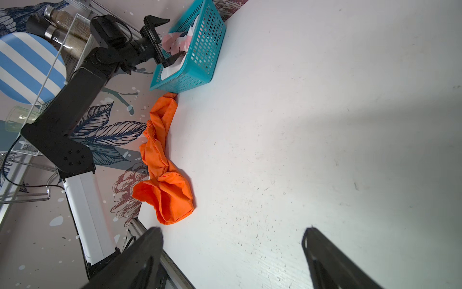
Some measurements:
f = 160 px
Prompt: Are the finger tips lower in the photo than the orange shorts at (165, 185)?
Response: Yes.

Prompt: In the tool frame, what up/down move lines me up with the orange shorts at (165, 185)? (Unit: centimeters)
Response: For the arm to point straight at the orange shorts at (165, 185), its up/down shift in the gripper frame is 23.5 centimeters down.

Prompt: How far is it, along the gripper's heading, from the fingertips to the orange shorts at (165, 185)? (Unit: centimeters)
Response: Depth-wise, along the approach, the orange shorts at (165, 185) lies in front of the fingers by 31.9 centimeters.

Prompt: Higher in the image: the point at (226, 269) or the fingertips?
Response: In the image, the fingertips appear higher than the point at (226, 269).

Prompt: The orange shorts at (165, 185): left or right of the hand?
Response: Relative to the end effector, the orange shorts at (165, 185) falls on the left.

